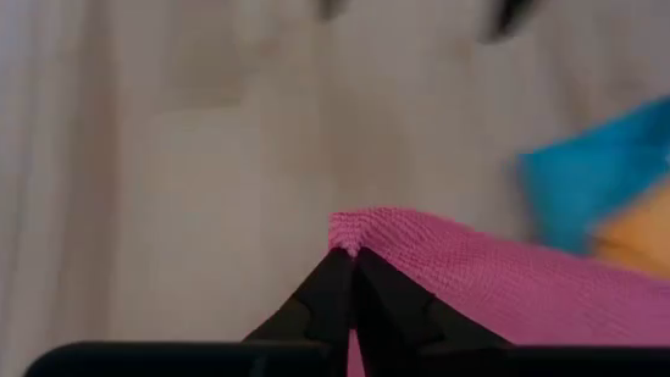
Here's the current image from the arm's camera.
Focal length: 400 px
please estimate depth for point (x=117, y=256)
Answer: about 187 mm
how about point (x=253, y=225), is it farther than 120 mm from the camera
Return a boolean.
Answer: true
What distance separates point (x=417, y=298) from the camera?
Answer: about 74 mm
